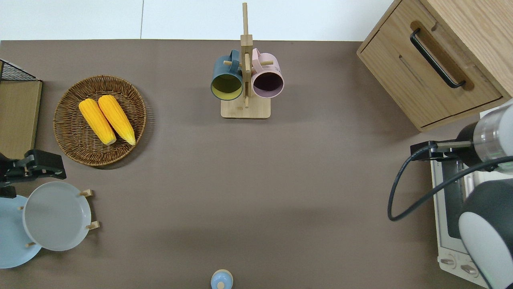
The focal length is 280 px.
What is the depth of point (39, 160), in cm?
43.4
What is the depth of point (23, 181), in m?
0.448
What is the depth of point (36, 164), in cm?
42.7
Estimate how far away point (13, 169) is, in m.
0.419
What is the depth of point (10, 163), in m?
0.416
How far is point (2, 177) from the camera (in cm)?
40.1
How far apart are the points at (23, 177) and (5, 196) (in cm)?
9.3
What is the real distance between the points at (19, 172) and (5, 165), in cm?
2.7
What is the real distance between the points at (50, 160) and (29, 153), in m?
0.033
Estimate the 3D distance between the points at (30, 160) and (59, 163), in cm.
5.1
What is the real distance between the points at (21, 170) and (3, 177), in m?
0.028
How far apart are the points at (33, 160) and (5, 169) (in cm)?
3.5
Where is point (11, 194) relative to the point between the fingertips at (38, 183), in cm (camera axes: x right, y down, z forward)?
-3.7, 1.7, -1.5
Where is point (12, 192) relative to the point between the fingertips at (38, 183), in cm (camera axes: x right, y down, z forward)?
-4.0, 1.5, -1.0
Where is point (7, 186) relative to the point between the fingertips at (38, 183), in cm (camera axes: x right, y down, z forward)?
-4.2, 0.4, -1.9
